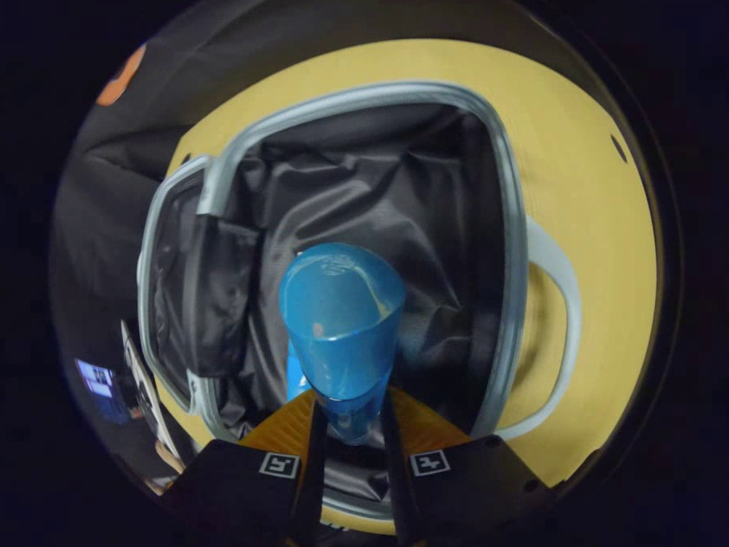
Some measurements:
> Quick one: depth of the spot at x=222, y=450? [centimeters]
5.7 cm
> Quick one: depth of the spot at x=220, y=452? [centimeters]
5.6 cm
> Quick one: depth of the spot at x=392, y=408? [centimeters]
10.6 cm
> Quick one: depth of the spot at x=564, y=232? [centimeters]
18.0 cm
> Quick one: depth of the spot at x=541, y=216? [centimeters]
19.0 cm
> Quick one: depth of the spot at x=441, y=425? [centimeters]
8.8 cm
